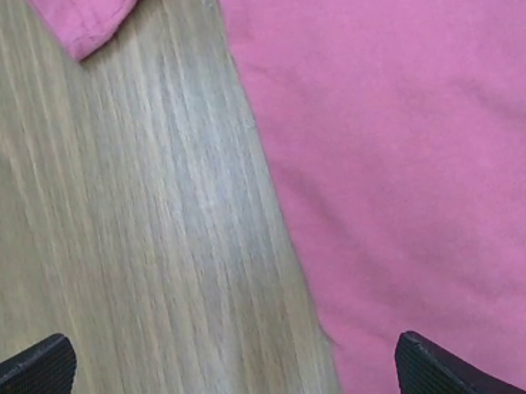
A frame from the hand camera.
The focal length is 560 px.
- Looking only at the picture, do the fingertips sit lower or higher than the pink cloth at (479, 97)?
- lower
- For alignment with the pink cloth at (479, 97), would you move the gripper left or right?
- right
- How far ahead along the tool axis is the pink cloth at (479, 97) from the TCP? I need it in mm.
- 106 millimetres
